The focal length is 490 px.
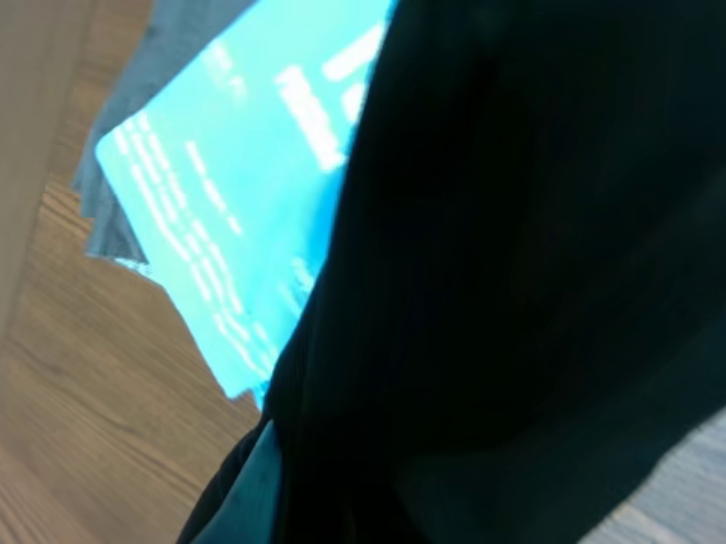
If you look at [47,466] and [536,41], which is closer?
[536,41]

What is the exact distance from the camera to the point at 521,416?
26.5 cm

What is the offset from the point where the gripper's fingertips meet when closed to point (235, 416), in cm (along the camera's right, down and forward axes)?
(-8.8, 7.6, 27.2)

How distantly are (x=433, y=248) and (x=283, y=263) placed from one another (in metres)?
0.083

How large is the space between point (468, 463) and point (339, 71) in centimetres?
20.4

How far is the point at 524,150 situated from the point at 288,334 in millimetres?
158

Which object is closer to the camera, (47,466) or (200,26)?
(200,26)

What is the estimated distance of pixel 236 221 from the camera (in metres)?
0.241

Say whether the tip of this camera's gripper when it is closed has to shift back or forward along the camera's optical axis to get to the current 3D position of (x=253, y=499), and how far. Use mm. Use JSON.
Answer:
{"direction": "back", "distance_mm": 32}

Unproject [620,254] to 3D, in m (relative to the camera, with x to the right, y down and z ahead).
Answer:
(0.132, -0.009, 0.266)

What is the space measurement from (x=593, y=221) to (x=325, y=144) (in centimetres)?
14.5

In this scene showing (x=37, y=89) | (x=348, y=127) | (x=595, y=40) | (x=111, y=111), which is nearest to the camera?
(x=348, y=127)

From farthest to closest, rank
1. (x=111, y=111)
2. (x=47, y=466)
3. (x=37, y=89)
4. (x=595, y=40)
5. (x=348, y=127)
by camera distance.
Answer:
(x=47, y=466) > (x=37, y=89) > (x=111, y=111) > (x=595, y=40) > (x=348, y=127)

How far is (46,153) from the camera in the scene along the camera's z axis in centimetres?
42.4

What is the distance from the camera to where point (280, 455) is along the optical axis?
77 mm

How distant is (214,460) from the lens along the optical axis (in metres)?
0.376

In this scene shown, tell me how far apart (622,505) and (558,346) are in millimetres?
94

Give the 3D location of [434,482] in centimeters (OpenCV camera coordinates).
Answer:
(3.6, 10.9, 25.7)

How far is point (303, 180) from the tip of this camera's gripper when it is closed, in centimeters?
15.6

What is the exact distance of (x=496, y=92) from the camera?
269 millimetres

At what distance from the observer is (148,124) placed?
9.88 inches

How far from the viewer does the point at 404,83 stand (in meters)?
0.247

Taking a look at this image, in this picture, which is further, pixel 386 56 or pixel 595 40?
pixel 595 40

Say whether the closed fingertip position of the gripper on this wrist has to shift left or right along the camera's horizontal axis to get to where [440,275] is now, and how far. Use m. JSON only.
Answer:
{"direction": "right", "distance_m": 0.051}

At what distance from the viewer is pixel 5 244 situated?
16.81 inches

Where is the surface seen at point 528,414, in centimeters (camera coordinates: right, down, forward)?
(8.6, 7.5, 26.5)

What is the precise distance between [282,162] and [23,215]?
1.126 feet
